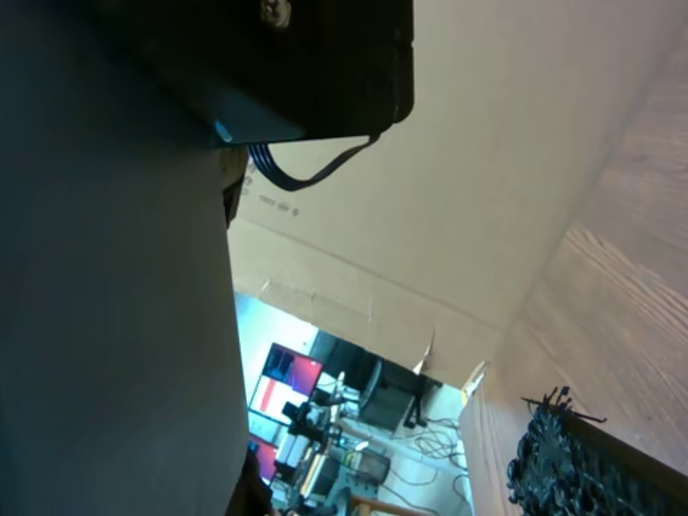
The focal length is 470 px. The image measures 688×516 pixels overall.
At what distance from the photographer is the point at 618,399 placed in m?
0.51

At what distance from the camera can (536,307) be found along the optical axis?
78.7 centimetres

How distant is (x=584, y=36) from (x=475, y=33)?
161mm

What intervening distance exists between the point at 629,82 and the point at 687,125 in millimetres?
181

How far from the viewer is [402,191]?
2.800 ft

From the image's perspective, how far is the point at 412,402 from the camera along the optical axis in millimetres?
3560

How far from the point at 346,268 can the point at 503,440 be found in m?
0.40

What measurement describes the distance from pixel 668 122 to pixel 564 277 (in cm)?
24.7

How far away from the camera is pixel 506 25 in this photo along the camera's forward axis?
0.74m

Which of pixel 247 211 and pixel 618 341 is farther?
pixel 247 211

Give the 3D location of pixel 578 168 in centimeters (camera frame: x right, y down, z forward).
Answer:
(38.5, -14.8, 80.1)

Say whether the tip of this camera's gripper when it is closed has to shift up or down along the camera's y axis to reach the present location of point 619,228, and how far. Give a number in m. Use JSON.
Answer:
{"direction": "up", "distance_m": 0.074}

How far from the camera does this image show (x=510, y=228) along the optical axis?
845mm

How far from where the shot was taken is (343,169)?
0.85m

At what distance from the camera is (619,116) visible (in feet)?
2.53

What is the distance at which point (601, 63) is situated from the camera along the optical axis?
751 millimetres

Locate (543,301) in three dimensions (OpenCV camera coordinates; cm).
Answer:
(31.9, 7.0, 77.5)

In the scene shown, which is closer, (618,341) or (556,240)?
(618,341)

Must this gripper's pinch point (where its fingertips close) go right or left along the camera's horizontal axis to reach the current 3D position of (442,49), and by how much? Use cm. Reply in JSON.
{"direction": "right", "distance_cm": 16.6}

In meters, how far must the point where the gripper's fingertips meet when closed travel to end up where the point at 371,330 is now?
0.88

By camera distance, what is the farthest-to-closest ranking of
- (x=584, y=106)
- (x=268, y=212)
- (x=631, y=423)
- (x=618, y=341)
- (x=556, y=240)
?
(x=268, y=212), (x=556, y=240), (x=584, y=106), (x=618, y=341), (x=631, y=423)

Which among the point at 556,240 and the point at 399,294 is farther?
the point at 399,294

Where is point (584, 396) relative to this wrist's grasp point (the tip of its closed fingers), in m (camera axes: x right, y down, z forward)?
(0.287, 0.127, 0.473)

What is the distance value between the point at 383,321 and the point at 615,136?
20.05 inches

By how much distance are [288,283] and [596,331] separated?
0.55m

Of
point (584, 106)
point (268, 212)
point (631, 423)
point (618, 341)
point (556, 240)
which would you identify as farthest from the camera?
point (268, 212)

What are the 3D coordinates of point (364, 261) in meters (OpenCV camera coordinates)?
(0.038, 0.007, 0.909)
